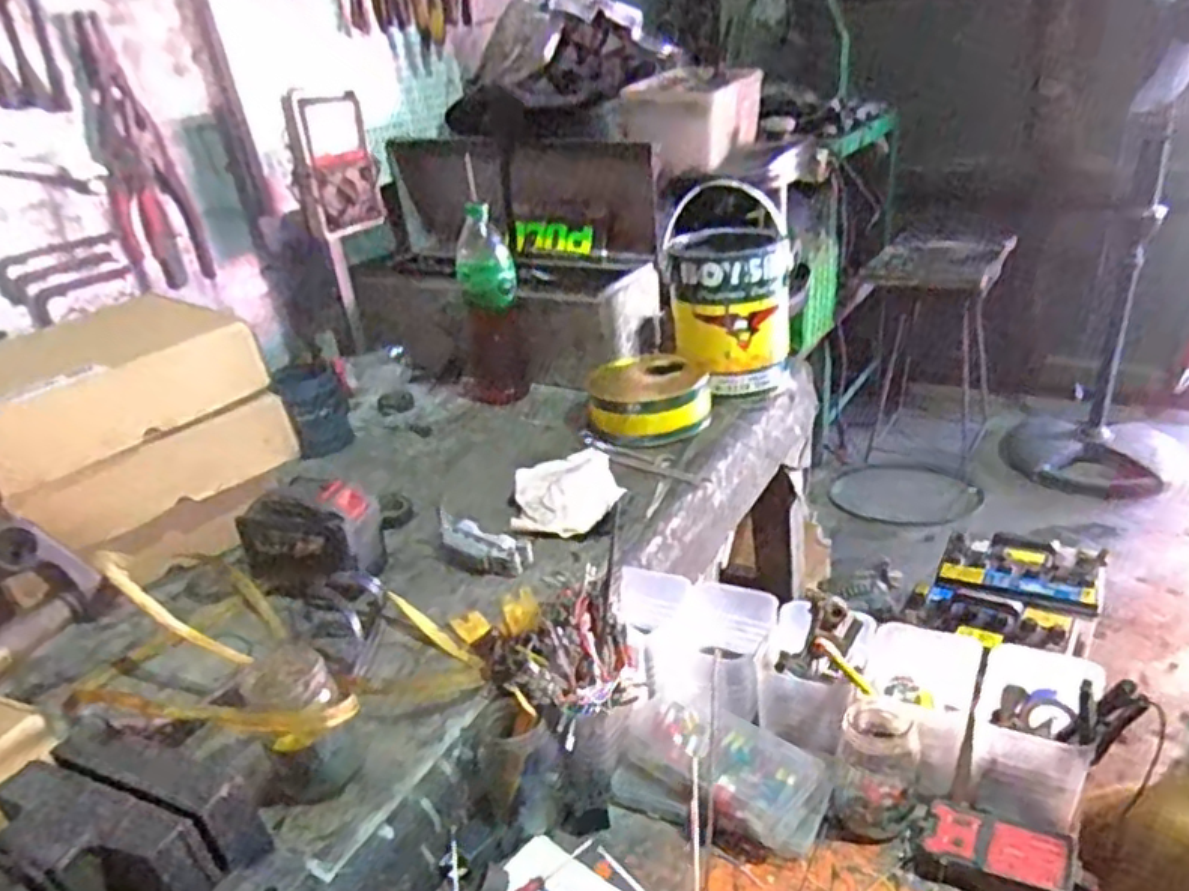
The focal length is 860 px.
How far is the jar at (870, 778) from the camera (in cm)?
66.7
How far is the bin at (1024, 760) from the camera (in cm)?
69.5
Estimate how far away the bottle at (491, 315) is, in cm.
123.4
